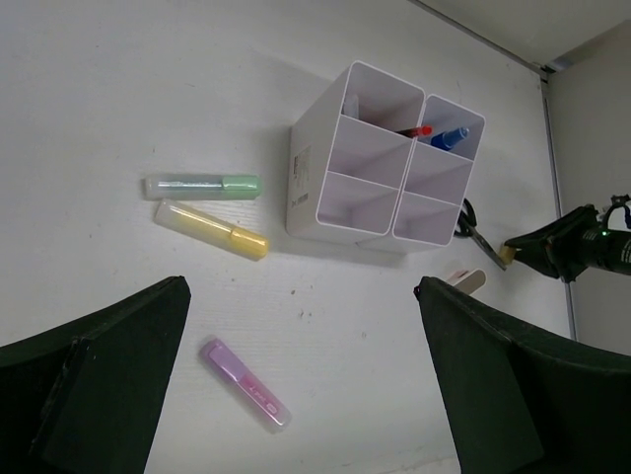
[request] What is the distance between the camera and point (417, 459)?
[reply] The camera is 47.9 centimetres from point (417, 459).
[request] What is the depth value of point (532, 432)?
[reply] 7.3 centimetres from the camera.
[request] Which is nearer in depth, point (231, 62) or point (127, 92)?
[reply] That would be point (127, 92).
